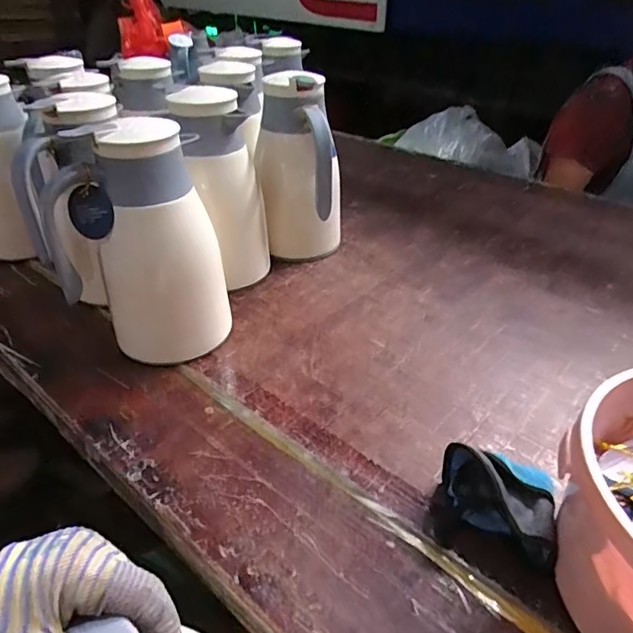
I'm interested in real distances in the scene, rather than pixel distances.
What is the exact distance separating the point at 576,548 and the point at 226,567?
26.4 cm

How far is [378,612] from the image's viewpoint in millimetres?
379

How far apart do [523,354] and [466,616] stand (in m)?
0.329

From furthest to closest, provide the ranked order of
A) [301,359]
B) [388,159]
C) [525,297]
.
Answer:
1. [388,159]
2. [525,297]
3. [301,359]

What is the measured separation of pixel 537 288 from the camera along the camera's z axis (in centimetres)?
73.8

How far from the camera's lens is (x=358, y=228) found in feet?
2.872

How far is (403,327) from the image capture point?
65.9 cm

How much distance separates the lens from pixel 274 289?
0.732 m

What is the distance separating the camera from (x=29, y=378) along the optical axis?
585 millimetres

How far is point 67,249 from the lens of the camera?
0.555m

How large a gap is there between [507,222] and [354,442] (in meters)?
0.574

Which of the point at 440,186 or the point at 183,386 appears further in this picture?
the point at 440,186

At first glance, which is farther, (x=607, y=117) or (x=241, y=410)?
(x=607, y=117)

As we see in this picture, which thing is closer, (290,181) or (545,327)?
(545,327)

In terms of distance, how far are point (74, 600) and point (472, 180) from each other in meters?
1.017

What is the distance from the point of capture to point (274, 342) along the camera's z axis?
0.632 meters

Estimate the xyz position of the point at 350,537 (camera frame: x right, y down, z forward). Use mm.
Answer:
(28, 183, 428)

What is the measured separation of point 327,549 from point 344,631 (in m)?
0.064

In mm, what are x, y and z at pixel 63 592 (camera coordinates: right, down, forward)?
(-126, 138, 258)

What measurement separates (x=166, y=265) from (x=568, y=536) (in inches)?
18.59

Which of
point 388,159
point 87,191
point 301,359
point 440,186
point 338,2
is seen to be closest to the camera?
point 87,191

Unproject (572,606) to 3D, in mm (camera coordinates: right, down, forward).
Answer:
(183, 207, 369)

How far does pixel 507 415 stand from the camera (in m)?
0.535
